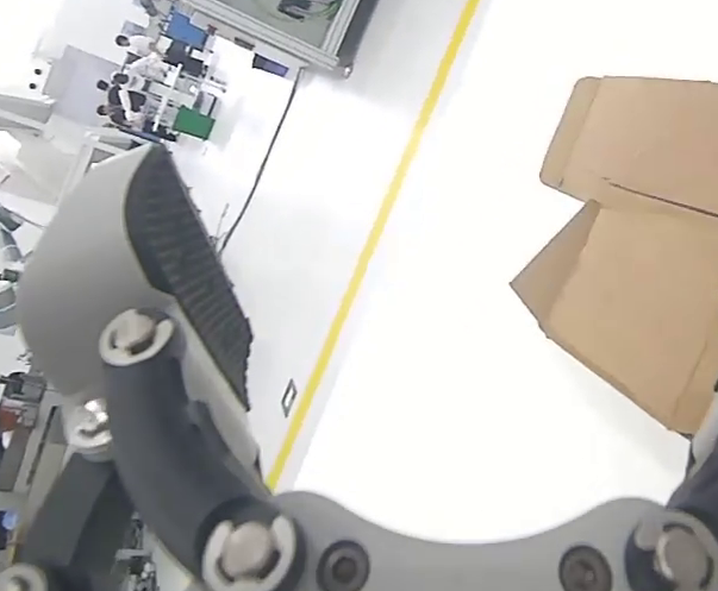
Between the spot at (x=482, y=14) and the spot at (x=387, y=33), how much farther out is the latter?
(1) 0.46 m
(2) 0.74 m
(2) 0.74 m
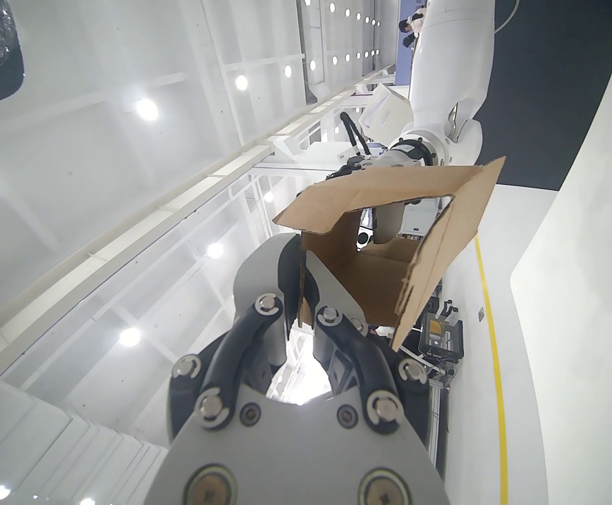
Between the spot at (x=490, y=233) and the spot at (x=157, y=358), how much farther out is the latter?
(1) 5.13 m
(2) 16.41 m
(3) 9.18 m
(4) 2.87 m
(4) 2.87 m
